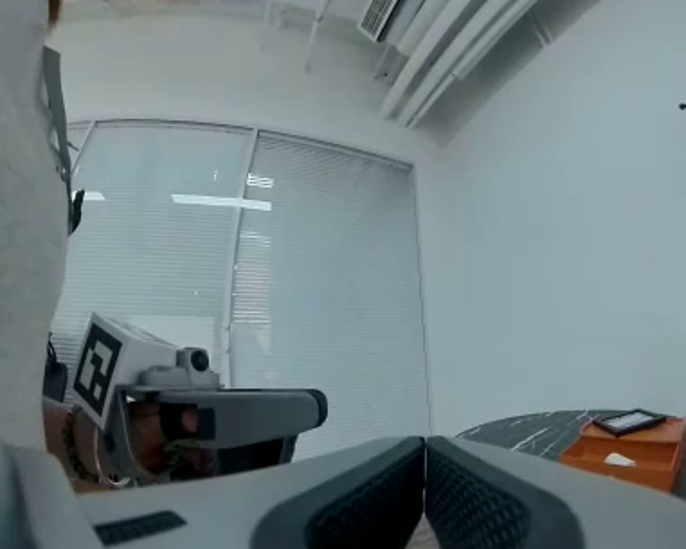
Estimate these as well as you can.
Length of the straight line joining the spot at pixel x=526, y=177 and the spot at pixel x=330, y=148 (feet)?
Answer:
4.1 feet
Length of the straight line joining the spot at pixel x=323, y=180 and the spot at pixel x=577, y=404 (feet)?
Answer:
6.1 feet
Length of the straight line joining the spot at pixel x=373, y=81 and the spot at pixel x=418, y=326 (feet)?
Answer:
6.8 feet
